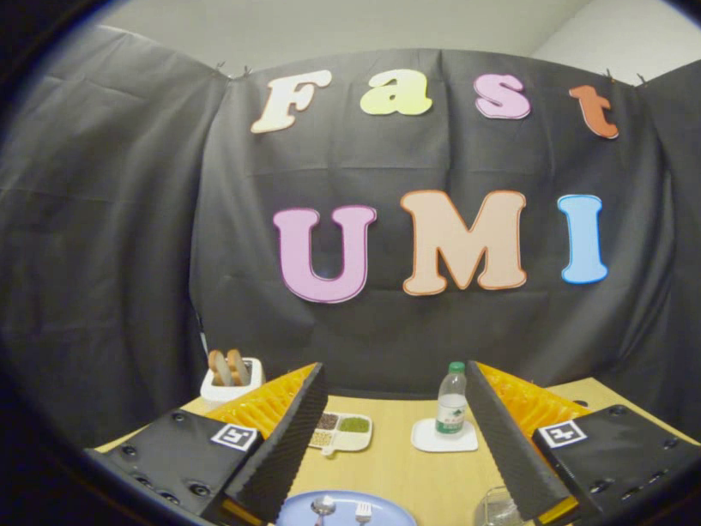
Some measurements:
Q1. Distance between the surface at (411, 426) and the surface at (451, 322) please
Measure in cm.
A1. approximately 33.9 cm

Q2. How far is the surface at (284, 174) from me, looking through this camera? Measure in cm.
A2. approximately 83.3 cm

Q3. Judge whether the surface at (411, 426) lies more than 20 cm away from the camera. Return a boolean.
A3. true

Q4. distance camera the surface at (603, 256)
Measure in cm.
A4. approximately 58.0 cm

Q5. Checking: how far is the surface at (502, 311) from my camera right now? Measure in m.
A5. approximately 0.674 m

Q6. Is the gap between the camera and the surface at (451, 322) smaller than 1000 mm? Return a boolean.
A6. true

